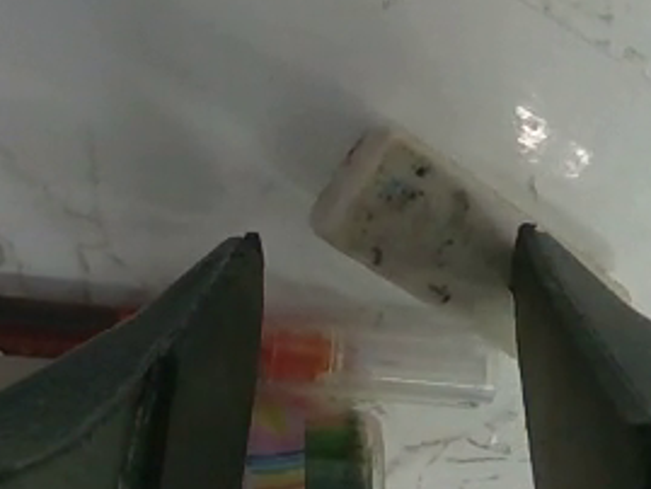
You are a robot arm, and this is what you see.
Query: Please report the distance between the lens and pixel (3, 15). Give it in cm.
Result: 14.2 centimeters
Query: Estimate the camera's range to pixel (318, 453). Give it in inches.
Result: 5.9 inches
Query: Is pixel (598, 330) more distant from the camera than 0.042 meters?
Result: yes
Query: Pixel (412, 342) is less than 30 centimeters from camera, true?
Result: yes
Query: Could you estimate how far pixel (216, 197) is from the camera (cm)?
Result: 15.9 centimeters
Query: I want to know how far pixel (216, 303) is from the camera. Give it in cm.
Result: 11.6 centimeters
